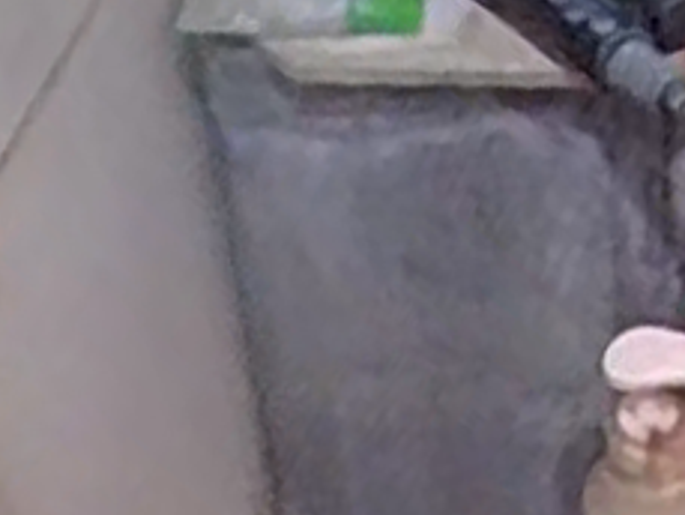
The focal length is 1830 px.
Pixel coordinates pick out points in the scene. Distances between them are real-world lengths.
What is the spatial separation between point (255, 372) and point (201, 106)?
169 millimetres

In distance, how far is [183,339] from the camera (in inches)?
32.41

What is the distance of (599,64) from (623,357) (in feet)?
0.367

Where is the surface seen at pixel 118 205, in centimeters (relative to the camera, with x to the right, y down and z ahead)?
(-8.8, -2.1, 72.4)

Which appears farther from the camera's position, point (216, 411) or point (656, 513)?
point (216, 411)

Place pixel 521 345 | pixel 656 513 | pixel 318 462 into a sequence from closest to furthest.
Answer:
pixel 656 513, pixel 521 345, pixel 318 462

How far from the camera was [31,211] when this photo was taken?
2.101ft

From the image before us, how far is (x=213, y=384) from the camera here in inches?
34.05

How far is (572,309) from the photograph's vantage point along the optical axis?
0.811 metres

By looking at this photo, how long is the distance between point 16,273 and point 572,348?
0.290 metres

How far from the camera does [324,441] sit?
91.0 cm

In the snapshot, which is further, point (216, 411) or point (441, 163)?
point (216, 411)

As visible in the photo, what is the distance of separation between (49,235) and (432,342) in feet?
0.781

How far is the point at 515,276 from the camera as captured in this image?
0.800 m

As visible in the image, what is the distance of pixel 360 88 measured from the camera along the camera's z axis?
0.731 meters

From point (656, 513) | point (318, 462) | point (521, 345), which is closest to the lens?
point (656, 513)

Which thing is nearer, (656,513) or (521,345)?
(656,513)

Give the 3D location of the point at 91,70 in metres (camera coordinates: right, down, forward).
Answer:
(-0.095, -0.071, 0.695)

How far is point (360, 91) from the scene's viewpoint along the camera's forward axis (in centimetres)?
75.0

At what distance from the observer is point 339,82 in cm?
72.5

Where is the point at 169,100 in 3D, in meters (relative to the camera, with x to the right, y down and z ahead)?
(-0.072, -0.065, 0.764)

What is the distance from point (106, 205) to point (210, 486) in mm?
208

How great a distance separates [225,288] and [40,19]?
8.73 inches
